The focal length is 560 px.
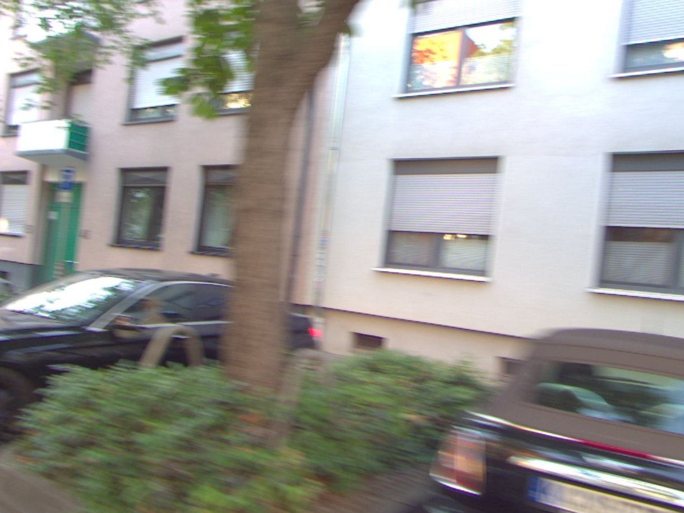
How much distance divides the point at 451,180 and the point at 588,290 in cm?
292

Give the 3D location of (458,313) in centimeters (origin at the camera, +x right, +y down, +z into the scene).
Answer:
(191, 89, 892)

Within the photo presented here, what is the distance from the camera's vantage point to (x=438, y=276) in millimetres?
9160

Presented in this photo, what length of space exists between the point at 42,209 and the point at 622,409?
17.7m

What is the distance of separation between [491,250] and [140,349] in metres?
5.71

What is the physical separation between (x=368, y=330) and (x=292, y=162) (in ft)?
22.5

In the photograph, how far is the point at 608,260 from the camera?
7.84 metres

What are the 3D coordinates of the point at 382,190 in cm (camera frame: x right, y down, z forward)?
(74, -113, 1007)

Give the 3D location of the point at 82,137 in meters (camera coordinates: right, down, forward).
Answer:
(-6.88, -3.04, 15.90)

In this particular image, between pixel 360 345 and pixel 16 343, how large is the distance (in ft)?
22.0

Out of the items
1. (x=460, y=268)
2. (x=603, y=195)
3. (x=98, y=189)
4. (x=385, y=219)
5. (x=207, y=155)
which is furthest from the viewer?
(x=98, y=189)

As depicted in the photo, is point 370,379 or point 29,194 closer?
point 370,379

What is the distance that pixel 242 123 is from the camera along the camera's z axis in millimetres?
3507

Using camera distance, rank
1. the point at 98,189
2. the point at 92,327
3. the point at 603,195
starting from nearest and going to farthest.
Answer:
the point at 92,327 < the point at 603,195 < the point at 98,189

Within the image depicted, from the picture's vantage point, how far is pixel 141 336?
5127 mm

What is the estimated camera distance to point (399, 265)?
9874 millimetres

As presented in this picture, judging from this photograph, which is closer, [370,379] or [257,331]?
[257,331]

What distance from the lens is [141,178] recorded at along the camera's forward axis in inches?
573

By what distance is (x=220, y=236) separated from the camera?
13.4 m

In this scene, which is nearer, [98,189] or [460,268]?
[460,268]

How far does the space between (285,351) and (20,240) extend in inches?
667

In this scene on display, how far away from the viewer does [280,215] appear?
3.48 m

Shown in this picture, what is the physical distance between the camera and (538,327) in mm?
8134
